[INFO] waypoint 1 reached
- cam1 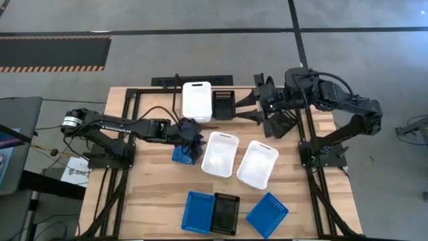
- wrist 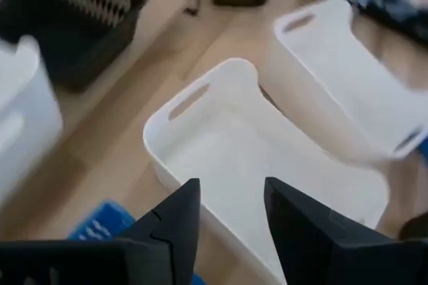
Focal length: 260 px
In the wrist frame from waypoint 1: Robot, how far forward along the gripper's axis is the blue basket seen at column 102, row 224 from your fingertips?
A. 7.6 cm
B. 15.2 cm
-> A
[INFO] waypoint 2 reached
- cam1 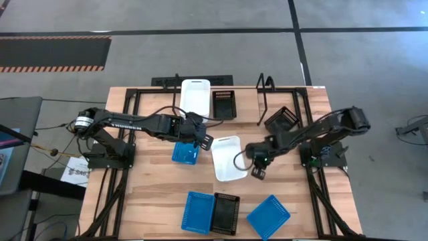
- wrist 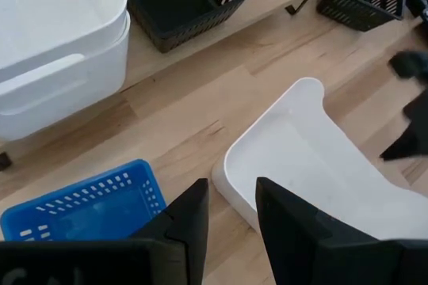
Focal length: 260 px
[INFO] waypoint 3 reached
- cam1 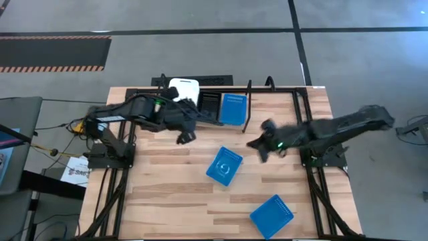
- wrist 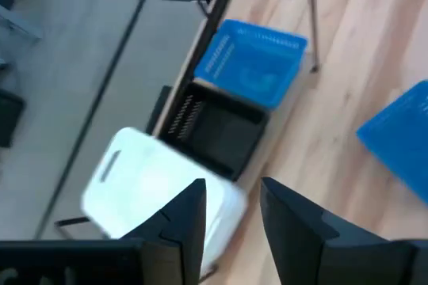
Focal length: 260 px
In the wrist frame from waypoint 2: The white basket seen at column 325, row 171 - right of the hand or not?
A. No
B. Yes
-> B
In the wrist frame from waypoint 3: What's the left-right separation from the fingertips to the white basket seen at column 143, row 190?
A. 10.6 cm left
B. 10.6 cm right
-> A
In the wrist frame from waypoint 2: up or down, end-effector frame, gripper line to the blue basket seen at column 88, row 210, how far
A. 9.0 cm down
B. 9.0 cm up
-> A
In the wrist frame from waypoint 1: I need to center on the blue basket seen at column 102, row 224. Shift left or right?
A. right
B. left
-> B
